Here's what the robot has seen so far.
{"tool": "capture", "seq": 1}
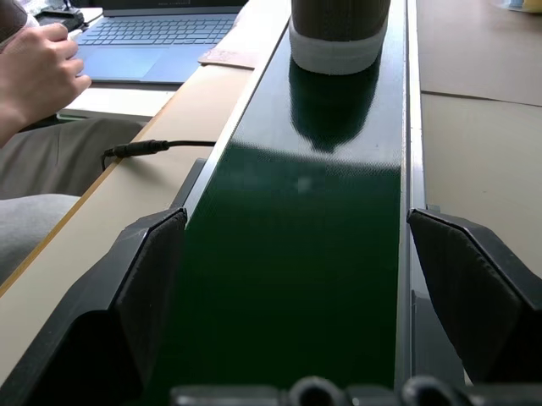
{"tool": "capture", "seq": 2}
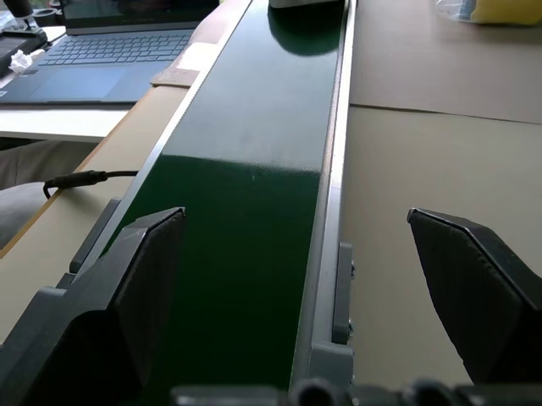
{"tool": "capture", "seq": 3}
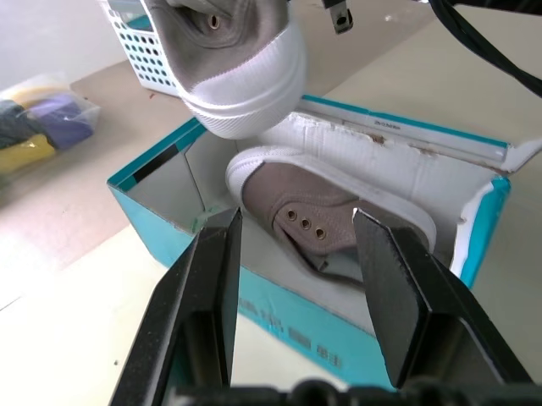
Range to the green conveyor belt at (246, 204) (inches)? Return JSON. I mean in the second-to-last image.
{"result_in": 5.9}

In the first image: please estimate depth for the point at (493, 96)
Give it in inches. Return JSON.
{"result_in": 10.4}

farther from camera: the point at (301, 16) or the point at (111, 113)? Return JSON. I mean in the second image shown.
{"result": "point at (111, 113)"}

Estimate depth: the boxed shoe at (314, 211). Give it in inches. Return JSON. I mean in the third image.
{"result_in": 9.0}

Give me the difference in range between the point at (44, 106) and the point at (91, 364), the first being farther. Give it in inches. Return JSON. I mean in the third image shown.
{"result_in": 5.8}

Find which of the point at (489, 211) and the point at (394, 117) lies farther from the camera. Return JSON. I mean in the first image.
{"result": "point at (489, 211)"}

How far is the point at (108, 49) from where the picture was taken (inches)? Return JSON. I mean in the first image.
{"result_in": 21.7}

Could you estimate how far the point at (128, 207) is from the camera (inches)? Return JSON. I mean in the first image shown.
{"result_in": 8.9}

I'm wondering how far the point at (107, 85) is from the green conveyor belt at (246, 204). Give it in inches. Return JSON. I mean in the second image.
{"result_in": 17.8}

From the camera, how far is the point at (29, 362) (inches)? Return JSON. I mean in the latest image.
{"result_in": 9.2}

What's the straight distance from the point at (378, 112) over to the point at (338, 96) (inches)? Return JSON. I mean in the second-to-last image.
{"result_in": 3.9}

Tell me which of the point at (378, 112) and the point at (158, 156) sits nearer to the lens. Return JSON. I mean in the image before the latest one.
{"result": "point at (158, 156)"}

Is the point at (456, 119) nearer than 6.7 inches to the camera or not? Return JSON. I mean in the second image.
{"result": false}

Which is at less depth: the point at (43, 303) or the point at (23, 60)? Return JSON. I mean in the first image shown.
{"result": "point at (43, 303)"}

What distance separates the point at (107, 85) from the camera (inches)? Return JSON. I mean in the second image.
{"result_in": 19.5}

